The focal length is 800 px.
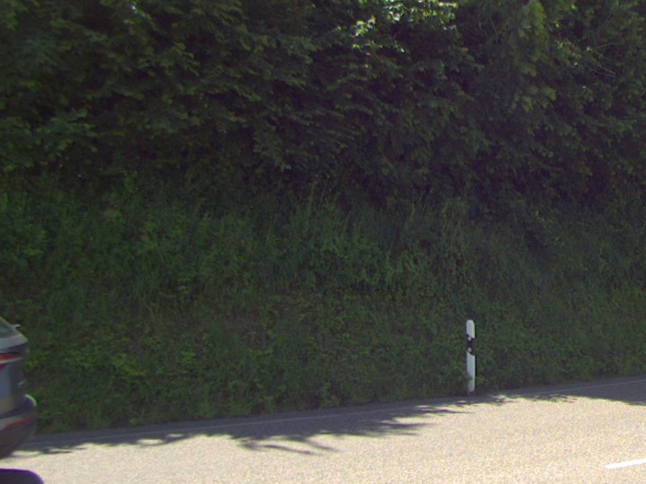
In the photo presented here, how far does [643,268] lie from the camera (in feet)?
56.0

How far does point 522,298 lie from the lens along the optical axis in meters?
14.3

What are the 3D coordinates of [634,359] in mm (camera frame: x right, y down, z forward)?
(5697, 2078, 13822)

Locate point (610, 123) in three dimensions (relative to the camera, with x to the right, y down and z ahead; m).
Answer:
(6.19, -2.51, 16.64)

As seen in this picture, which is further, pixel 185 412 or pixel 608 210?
pixel 608 210

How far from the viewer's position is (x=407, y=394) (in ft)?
35.6

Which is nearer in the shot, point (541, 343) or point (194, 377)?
point (194, 377)

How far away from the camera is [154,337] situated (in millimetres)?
11070

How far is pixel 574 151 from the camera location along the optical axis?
16.6 meters

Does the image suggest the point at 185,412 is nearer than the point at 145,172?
Yes

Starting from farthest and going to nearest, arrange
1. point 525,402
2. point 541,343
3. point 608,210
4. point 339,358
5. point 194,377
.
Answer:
point 608,210 → point 541,343 → point 339,358 → point 194,377 → point 525,402

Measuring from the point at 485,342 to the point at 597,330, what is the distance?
3116 millimetres

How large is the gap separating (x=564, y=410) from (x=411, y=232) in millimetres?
5214

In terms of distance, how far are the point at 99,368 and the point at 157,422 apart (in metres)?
2.74

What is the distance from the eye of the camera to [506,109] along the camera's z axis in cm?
1457

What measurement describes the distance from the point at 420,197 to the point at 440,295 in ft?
7.97

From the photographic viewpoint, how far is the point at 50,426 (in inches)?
247

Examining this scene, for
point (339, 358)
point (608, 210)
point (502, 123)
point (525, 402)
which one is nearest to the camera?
point (525, 402)

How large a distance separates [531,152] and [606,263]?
2.83 metres

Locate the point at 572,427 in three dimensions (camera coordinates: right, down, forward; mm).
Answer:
(2664, 1921, 8167)

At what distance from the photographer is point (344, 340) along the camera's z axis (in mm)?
12119

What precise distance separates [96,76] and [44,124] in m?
1.08

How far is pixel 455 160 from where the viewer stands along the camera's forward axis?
15588 mm
